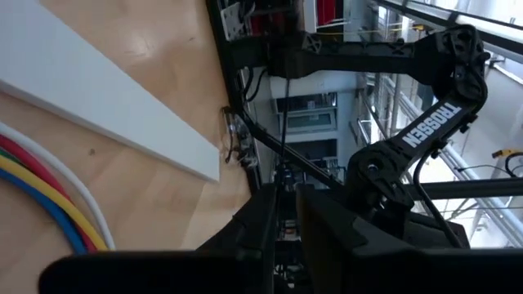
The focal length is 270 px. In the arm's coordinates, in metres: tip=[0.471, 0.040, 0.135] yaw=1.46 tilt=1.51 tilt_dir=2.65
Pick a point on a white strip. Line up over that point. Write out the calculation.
White strip: pixel (59, 74)
Where the gripper would land: (17, 223)
Offset right in the image: about -0.041 m (measured in the arm's xy plane; from this camera angle, the point appears right of the landing spot)
Offset up in the image: about 0.069 m
Image right, in the arm's axes = (cos(yaw), sin(yaw)) = (cos(1.46), sin(1.46)) = (0.111, 0.994)
Image up, in the arm's axes = (-sin(yaw), cos(yaw)) = (-0.994, 0.111)
Move = offset right * image right + offset up * image up = -0.041 * (0.111, 0.994) + 0.069 * (-0.994, 0.111) = (-0.073, -0.033) m
Target = tip + move = (0.471, 0.040) + (-0.073, -0.033) = (0.398, 0.007) m
Distance to move = sqrt((-0.073)^2 + (-0.033)^2) = 0.080 m
Lined up to begin with (within 0.02 m)? 0.080 >= 0.02, so no
